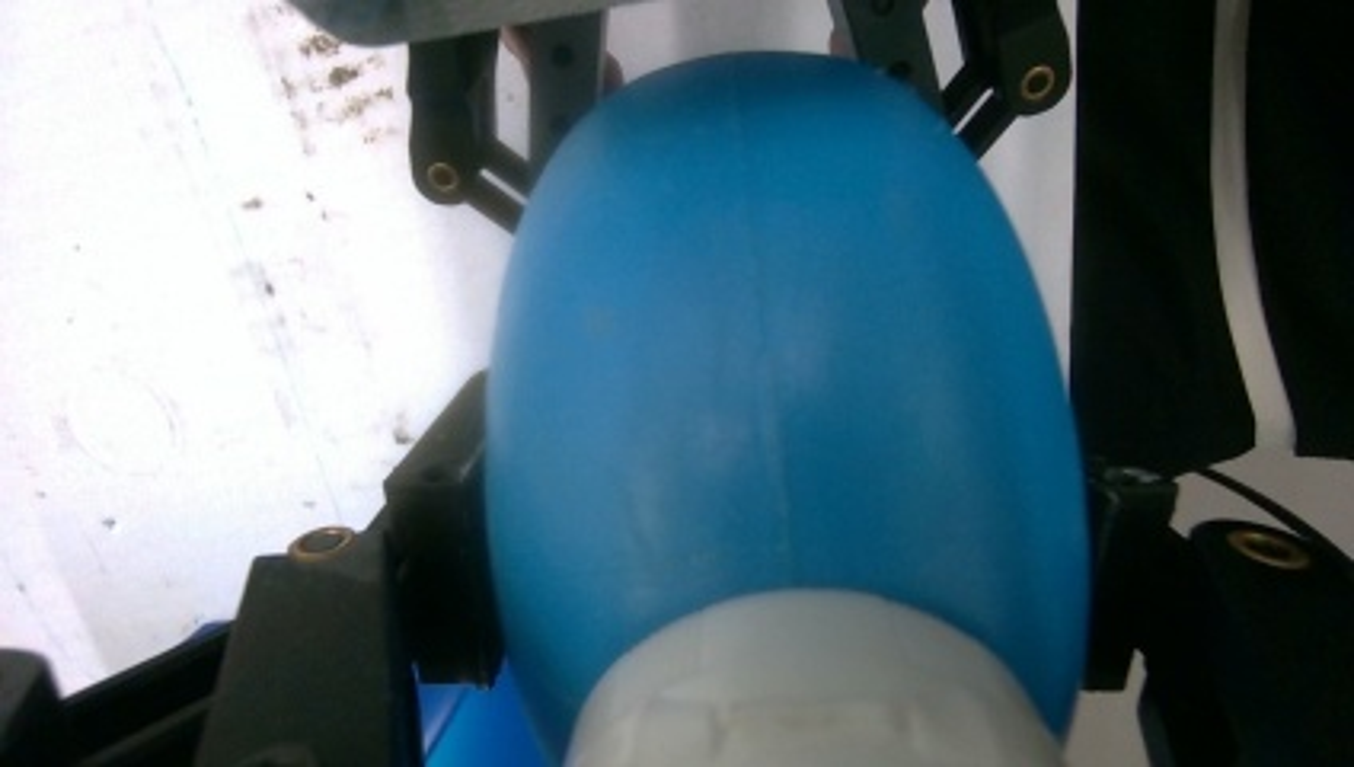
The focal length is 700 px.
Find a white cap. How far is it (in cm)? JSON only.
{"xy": [796, 679], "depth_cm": 5.3}
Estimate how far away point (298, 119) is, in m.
0.245
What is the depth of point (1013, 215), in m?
0.234
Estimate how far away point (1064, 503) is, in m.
0.070
